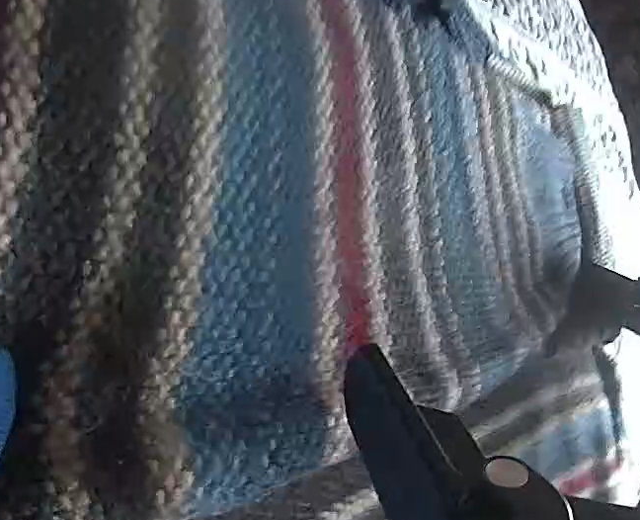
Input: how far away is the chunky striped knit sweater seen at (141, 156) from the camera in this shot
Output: The chunky striped knit sweater seen at (141, 156) sits about 122 mm away.
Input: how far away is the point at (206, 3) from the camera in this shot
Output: The point at (206, 3) sits about 142 mm away.
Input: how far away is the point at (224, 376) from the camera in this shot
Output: The point at (224, 376) sits about 131 mm away.
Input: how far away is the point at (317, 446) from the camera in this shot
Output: The point at (317, 446) sits about 149 mm away.
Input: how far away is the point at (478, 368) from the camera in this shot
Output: The point at (478, 368) sits about 234 mm away.
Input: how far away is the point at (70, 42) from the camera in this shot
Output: The point at (70, 42) sits about 112 mm away.
